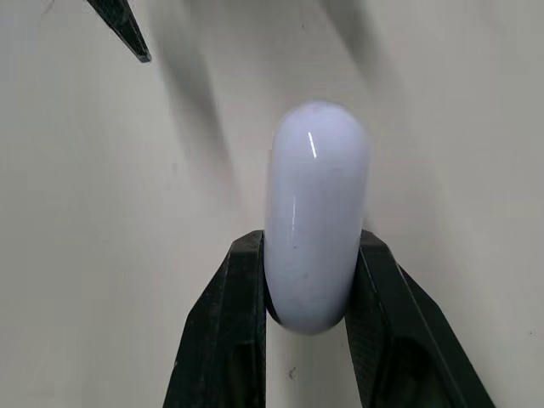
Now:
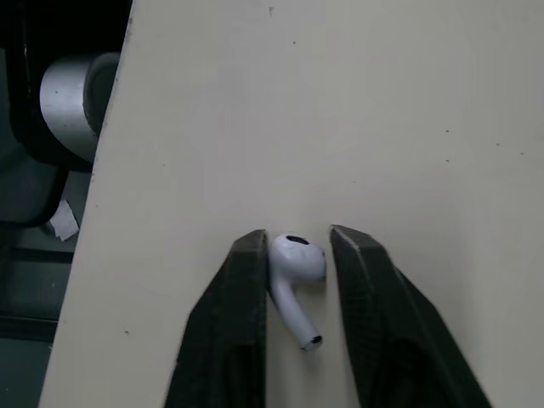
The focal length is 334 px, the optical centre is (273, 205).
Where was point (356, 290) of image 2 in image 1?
on the gripper
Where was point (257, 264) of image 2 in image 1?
on the gripper
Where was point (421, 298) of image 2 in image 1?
on the gripper
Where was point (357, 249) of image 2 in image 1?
on the gripper
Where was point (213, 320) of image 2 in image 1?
on the gripper
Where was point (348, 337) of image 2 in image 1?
on the gripper
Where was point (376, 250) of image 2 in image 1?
on the gripper
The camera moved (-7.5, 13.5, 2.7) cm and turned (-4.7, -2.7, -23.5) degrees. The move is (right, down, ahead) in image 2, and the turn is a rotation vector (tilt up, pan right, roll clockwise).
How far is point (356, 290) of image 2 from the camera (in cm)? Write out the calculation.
Match in image 1: it moves with the camera, so can't triangulate
Depth by eye ≈ 7.5 cm
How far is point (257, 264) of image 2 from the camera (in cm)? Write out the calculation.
Match in image 1: it moves with the camera, so can't triangulate
Depth by eye ≈ 7.6 cm
